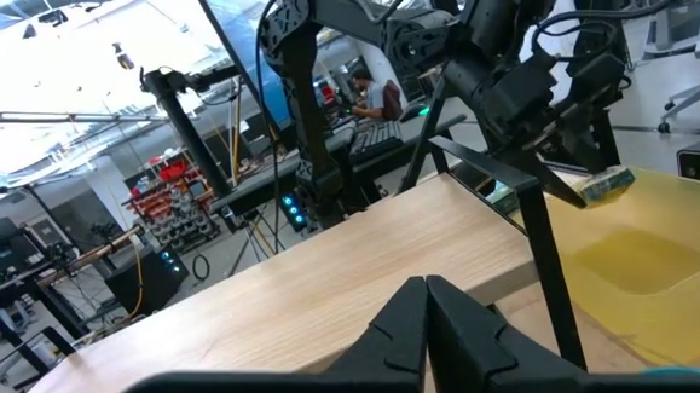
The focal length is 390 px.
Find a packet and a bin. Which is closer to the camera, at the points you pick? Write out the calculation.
Packet: pixel (601, 184), depth ≈ 37.9 cm
Bin: pixel (677, 266), depth ≈ 32.7 cm
Compare the depths: 32.7 < 37.9
Answer: bin
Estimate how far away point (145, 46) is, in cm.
383.3
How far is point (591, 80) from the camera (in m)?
0.365
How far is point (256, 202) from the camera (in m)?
1.162
